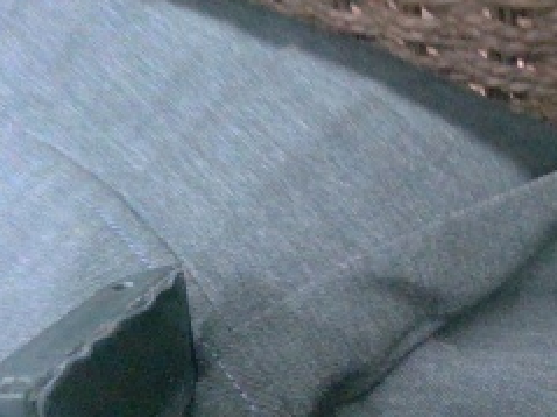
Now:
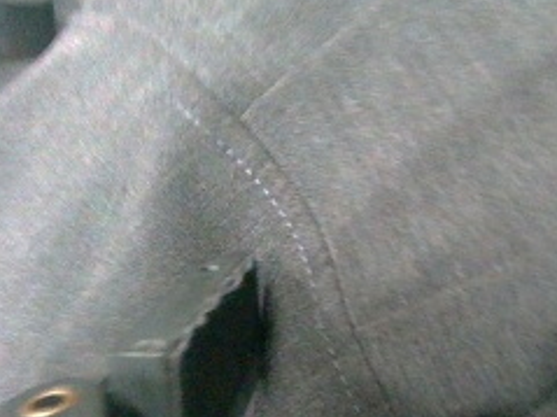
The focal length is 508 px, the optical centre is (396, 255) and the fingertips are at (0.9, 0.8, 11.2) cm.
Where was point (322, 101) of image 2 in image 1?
[180, 165]
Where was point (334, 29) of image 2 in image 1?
[186, 115]
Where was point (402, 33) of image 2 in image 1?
[240, 110]
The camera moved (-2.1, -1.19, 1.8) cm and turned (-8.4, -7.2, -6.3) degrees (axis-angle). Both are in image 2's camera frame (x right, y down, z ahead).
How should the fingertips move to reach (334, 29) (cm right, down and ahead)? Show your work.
In image 1: (186, 115)
Lens distortion: small
With the camera's turn undone = (186, 115) rotated by (8.4, 7.2, 6.3) degrees = (269, 19)
Shift in x = 269 - 334 = -65 px
Pixels from centre = 269 - 396 = -127 px
Depth = (focal length × move right - pixels from centre × move ahead) / shift = (508 × (-2.1) - (-127) × 1.8) / (-65) = (-1066.8 - (-228.6)) / (-65) = -838.2 / (-65) = 12.9 cm
Right of the camera = (x - centre x) × depth / focal length = (334 - 396) × 12.9 / 508 = -1.6 cm
Down from the camera = (y - centre y) × depth / focal length = (29 - 255) × 12.9 / 508 = -5.7 cm
From the fingertips = (right, down, depth) - fingertips = (-1.6, -5.7, 12.9) - (0.9, 0.8, 11.2) = (-2.5, -6.5, 1.7) cm
Between the fingers? no
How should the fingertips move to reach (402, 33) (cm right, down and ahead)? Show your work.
In image 1: (240, 110)
Lens distortion: small
With the camera's turn undone = (240, 110) rotated by (8.4, 7.2, 6.3) degrees = (322, 17)
Shift in x = 322 - 402 = -80 px
Pixels from centre = 322 - 396 = -74 px
Depth = (focal length × move right - pixels from centre × move ahead) / shift = (508 × (-2.1) - (-74) × 1.8) / (-80) = (-1066.8 - (-133.2)) / (-80) = -933.6 / (-80) = 11.7 cm
Right of the camera = (x - centre x) × depth / focal length = (402 - 396) × 11.7 / 508 = 0.1 cm
Down from the camera = (y - centre y) × depth / focal length = (33 - 255) × 11.7 / 508 = -5.1 cm
From the fingertips = (right, down, depth) - fingertips = (0.1, -5.1, 11.7) - (0.9, 0.8, 11.2) = (-0.8, -5.9, 0.5) cm
Between the fingers? no
